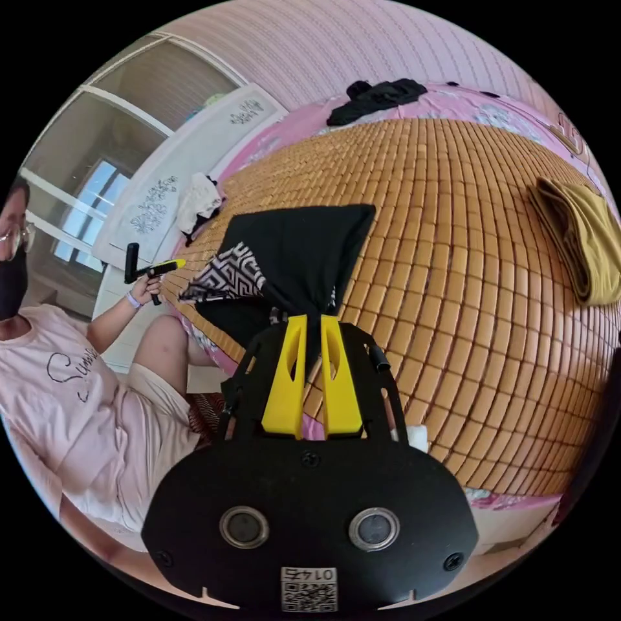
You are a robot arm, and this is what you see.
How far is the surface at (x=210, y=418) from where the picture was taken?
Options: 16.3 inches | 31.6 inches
16.3 inches
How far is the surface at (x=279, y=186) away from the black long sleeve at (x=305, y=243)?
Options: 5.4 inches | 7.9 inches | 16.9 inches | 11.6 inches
11.6 inches
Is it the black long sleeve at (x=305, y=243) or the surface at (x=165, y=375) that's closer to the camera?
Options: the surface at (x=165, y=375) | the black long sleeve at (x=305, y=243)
the black long sleeve at (x=305, y=243)
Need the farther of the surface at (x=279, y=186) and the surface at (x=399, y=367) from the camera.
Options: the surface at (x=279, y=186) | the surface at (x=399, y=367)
the surface at (x=279, y=186)
